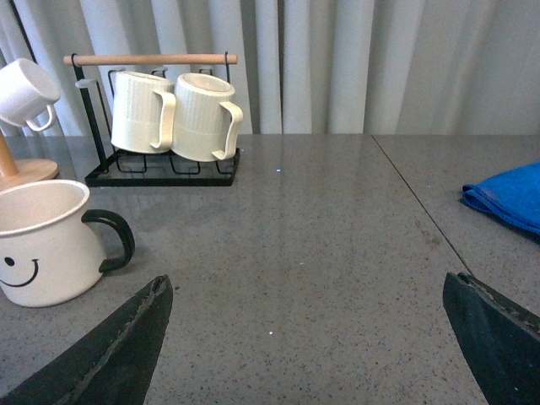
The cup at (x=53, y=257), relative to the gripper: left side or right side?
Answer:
left
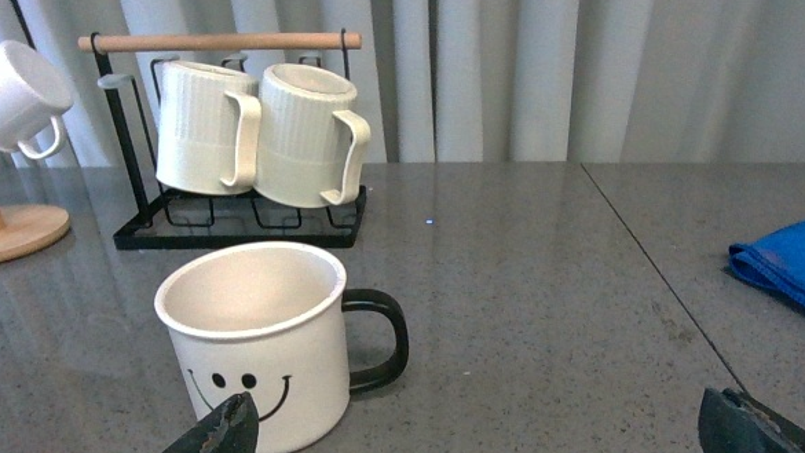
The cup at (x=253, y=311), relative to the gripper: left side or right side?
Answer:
left
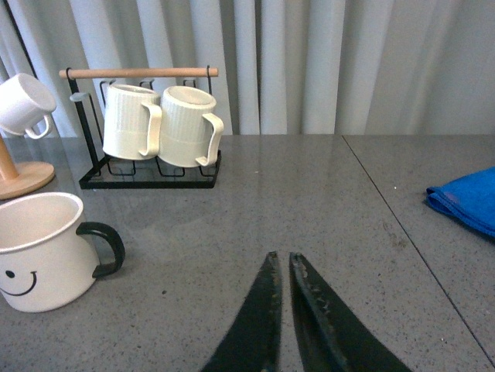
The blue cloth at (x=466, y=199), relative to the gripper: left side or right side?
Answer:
right
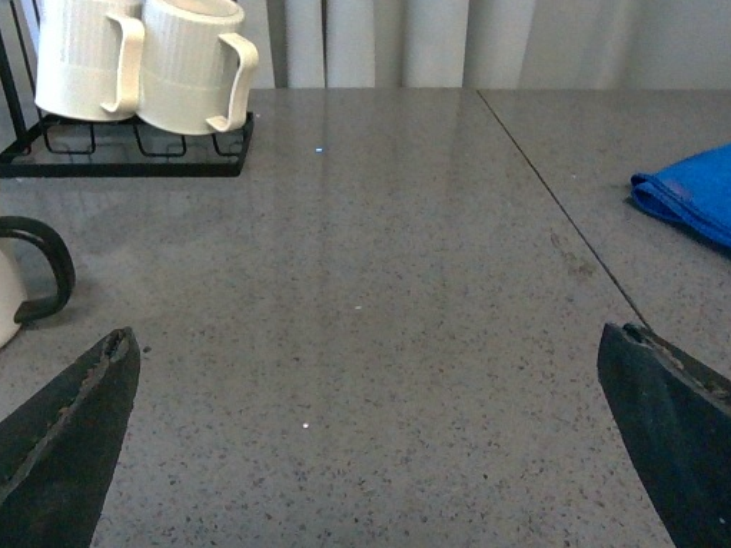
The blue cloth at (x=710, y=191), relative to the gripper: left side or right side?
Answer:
right
